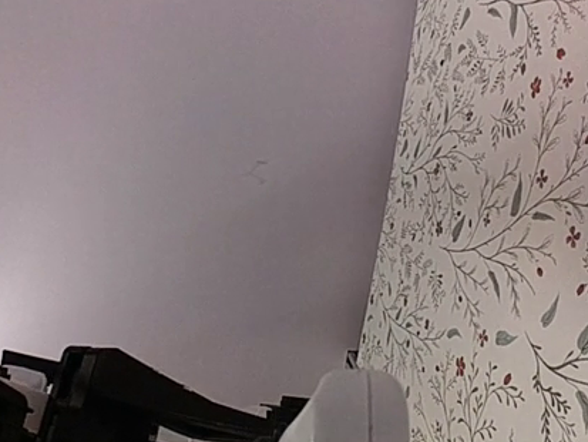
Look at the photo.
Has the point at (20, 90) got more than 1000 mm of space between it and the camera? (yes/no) no
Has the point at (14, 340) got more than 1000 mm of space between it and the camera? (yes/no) no
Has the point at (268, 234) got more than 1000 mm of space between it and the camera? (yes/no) no
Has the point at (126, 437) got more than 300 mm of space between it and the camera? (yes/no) no
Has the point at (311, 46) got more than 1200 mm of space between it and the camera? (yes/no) no
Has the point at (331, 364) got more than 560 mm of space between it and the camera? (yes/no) yes
